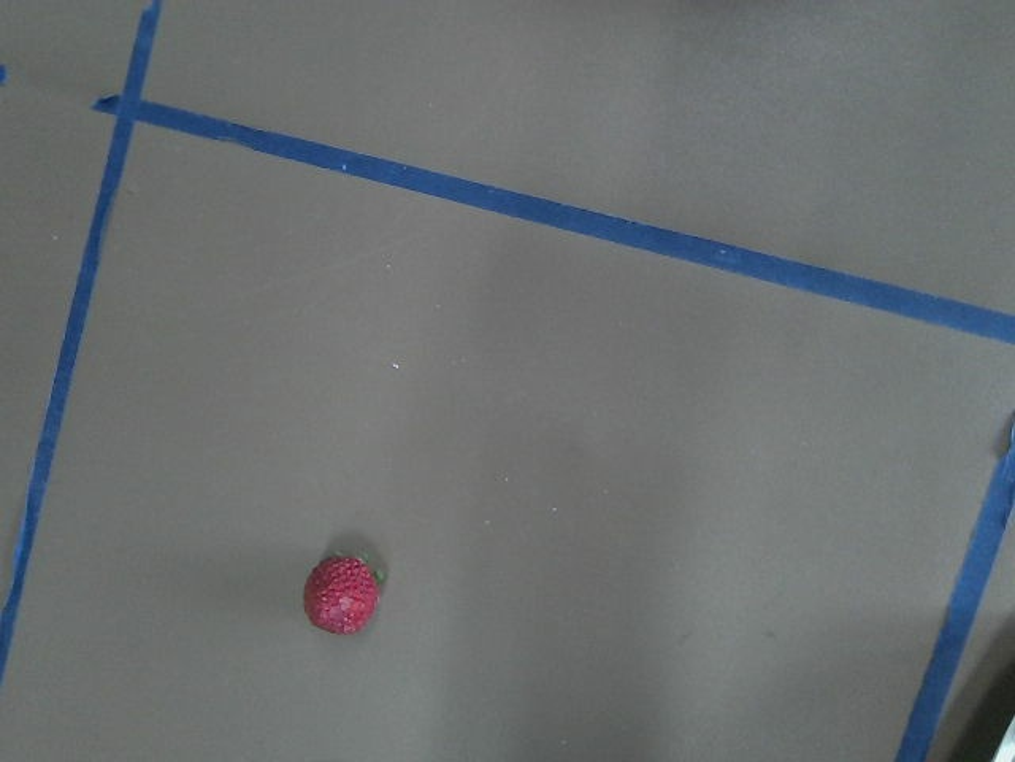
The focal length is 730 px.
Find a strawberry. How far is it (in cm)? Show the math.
Pixel: (343, 586)
Opposite edges: (336, 632), (345, 557)
Size in pixels = √((345 - 336)² + (632 - 557)²) = 76 px
Physical size ≈ 3.0 cm
Depth = focal length · physical size / size in pixels = 730 · 3.0 / 76 = 28.8 cm
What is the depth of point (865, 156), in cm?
27.5
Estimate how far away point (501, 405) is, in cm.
30.6
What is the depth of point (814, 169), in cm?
27.9
